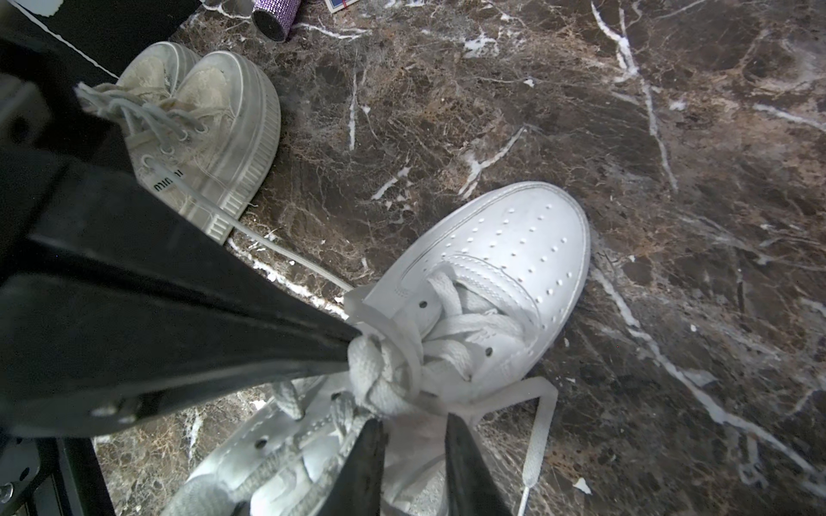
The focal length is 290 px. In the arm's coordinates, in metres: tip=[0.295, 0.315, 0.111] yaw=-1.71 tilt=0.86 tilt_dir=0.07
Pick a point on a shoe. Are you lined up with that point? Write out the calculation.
Shoe: pixel (460, 317)
Spot straight below the gripper: (410, 430)
Offset right in the picture ≈ 0.017 m
Offset up in the picture ≈ 0.039 m
Picture right, in the arm's axes = (cos(yaw), sin(yaw)) = (cos(-1.71), sin(-1.71)) = (-0.139, -0.990)
Picture up, in the arm's axes = (-sin(yaw), cos(yaw)) = (0.990, -0.139)
Move = offset right × picture right + offset up × picture up = 0.017 × (-0.139, -0.990) + 0.039 × (0.990, -0.139) = (0.036, -0.022) m
Target = tip + move = (0.295, 0.315) + (0.036, -0.022) = (0.331, 0.293) m
Length of the move = √(0.036² + (-0.022)²) = 0.042 m
Lined up (within 0.02 m)? 0.042 ≥ 0.02, so no
